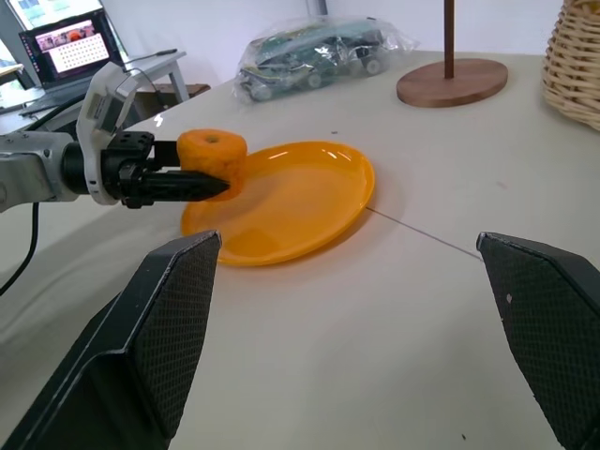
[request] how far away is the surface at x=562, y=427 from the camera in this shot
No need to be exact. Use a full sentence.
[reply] From where the picture was taken, the surface at x=562, y=427 is about 7cm away.
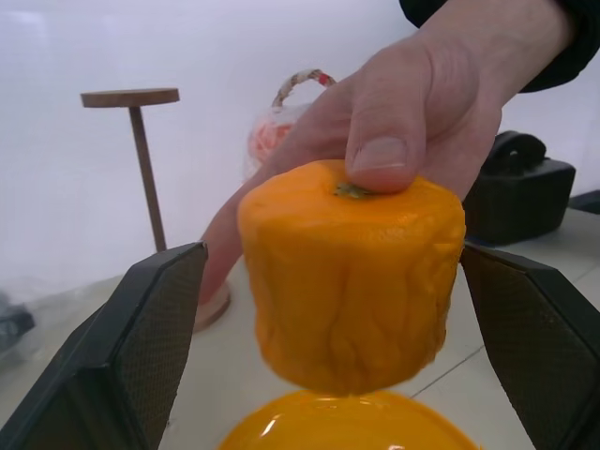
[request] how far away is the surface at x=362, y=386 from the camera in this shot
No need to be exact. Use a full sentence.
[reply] From where the picture was taken, the surface at x=362, y=386 is about 9cm away.
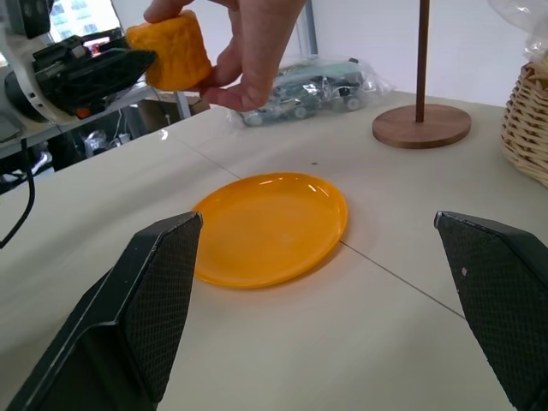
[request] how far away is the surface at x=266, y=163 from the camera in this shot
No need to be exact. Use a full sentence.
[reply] From where the picture was taken, the surface at x=266, y=163 is about 53cm away.
